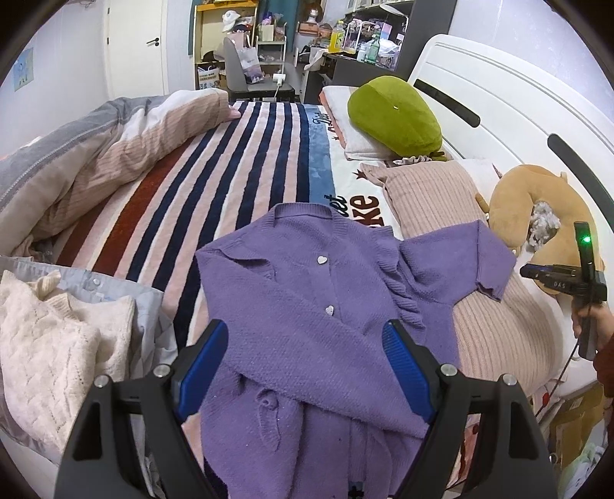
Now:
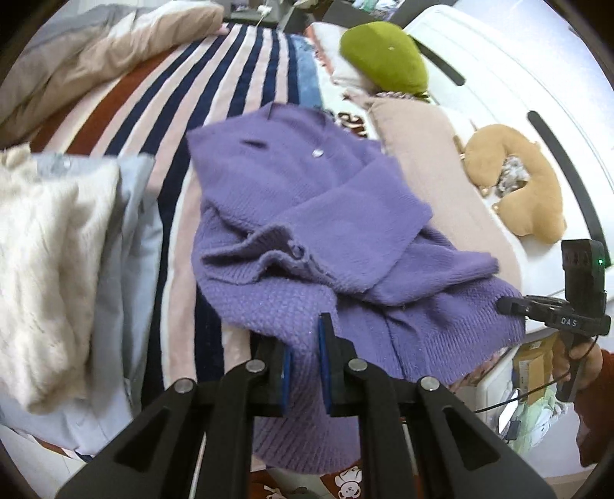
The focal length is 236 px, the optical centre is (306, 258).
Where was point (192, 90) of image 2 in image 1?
[204, 195]
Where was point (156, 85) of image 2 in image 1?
[172, 190]
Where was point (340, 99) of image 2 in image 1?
[354, 178]
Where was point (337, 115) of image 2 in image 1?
[349, 202]
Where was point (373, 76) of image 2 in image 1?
[386, 143]
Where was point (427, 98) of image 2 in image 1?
[443, 155]
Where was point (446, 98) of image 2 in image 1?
[465, 145]
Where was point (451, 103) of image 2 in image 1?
[471, 150]
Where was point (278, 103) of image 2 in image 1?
[285, 203]
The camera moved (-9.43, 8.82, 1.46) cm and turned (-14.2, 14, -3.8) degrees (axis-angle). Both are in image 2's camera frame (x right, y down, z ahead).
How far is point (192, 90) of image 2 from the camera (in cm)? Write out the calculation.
Same point in image 1: (204, 195)
Lens distortion: too large to triangulate
Estimated depth ≈ 38.1 cm
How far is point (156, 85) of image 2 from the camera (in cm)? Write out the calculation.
Same point in image 1: (172, 190)
Lens distortion: too large to triangulate
Estimated depth ≈ 34.9 cm
